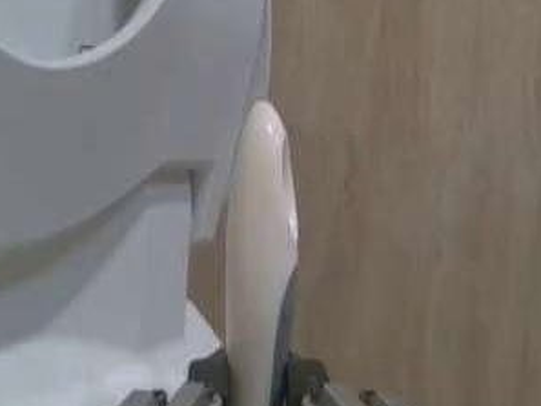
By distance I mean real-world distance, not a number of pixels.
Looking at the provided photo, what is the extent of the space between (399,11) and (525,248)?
9.05 inches

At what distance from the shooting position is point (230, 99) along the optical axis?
0.38 m

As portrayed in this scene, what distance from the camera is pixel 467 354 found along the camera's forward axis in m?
0.63

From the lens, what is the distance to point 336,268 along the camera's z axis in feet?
2.27

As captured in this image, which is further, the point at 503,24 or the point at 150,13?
the point at 503,24

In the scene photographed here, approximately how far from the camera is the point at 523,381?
611 millimetres

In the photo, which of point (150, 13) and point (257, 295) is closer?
point (257, 295)

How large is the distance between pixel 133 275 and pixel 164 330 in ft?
0.14

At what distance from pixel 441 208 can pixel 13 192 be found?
49.3 centimetres

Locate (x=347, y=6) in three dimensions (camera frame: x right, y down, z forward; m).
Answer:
(0.086, -0.171, 0.685)

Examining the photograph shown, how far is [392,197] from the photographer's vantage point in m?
0.66

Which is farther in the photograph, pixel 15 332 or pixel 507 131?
pixel 507 131

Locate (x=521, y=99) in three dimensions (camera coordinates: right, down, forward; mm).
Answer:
(252, -79, 610)

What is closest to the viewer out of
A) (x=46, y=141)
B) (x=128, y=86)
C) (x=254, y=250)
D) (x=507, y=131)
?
(x=254, y=250)

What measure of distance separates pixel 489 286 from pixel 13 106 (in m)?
0.52

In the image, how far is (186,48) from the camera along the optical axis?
323 millimetres

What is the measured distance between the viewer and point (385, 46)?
66.7 centimetres

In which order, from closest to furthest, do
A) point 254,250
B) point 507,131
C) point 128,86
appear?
point 254,250 → point 128,86 → point 507,131

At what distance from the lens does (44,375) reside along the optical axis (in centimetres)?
30.3

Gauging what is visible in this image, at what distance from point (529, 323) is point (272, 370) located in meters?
0.50

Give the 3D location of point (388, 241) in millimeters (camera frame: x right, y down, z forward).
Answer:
(129, 31, 667)

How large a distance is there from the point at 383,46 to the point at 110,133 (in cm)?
44.5

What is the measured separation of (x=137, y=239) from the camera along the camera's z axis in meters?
0.35
